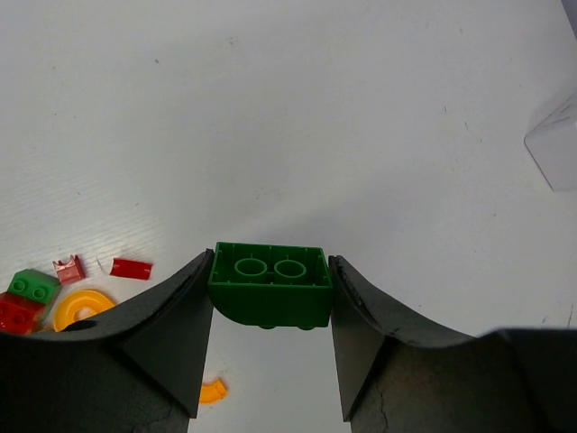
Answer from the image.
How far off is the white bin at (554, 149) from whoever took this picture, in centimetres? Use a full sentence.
Judging by eye, the white bin at (554, 149) is 45.2 centimetres from the camera.
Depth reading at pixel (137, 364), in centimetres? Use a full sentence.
From the viewpoint of this photo, pixel (137, 364) is 6.3 centimetres away.
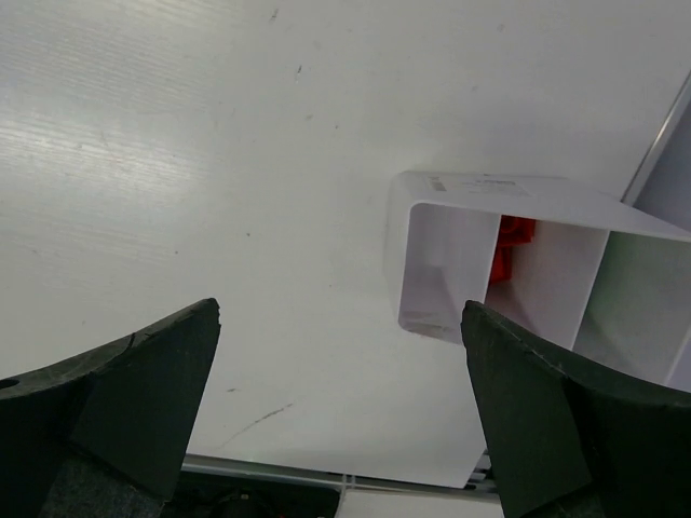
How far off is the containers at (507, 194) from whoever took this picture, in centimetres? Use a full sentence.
Judging by eye, the containers at (507, 194) are 26.8 centimetres from the camera.
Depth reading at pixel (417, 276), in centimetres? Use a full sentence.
From the viewpoint of this photo, pixel (417, 276) is 34.6 centimetres away.
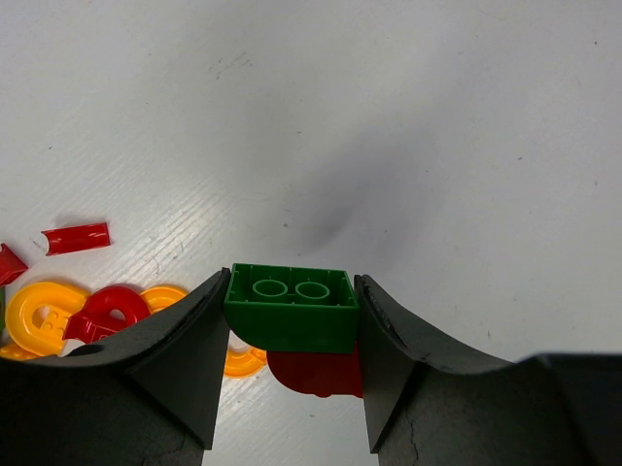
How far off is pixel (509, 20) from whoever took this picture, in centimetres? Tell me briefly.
Judging by eye, pixel (509, 20) is 27.5 centimetres from the camera.
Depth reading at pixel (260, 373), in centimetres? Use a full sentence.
From the viewpoint of this photo, pixel (260, 373) is 27.0 centimetres away.
